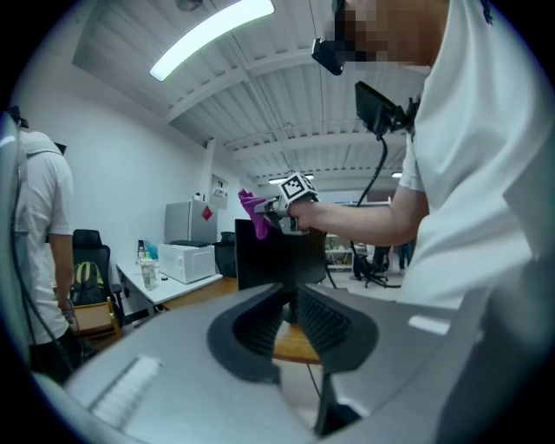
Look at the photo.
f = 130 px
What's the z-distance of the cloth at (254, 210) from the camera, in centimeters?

The z-distance from the camera to the cloth at (254, 210) is 39.5 centimeters.

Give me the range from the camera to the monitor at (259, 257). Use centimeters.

Along the camera's viewing axis, the monitor at (259, 257) is 43.3 centimeters out.

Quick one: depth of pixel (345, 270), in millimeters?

In camera coordinates, pixel (345, 270) has a depth of 3017 millimeters.

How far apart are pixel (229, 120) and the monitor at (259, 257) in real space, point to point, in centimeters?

The segment joining pixel (229, 120) and the monitor at (259, 257) has a length of 221.3 centimeters.

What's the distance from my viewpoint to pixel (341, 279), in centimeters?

Pixel (341, 279) has a depth from the camera of 244.3 centimeters.

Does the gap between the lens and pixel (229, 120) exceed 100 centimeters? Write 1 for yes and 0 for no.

1

